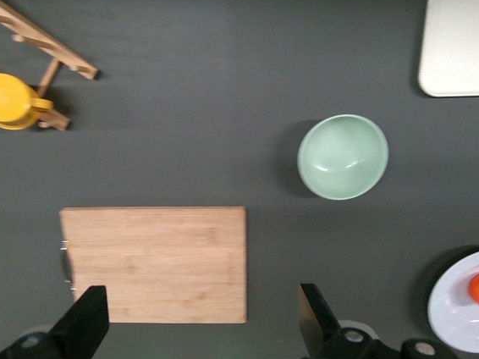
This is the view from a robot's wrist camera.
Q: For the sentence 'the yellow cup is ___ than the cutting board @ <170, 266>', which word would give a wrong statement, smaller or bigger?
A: Bigger.
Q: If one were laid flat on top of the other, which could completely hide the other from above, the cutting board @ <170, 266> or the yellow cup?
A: The cutting board.
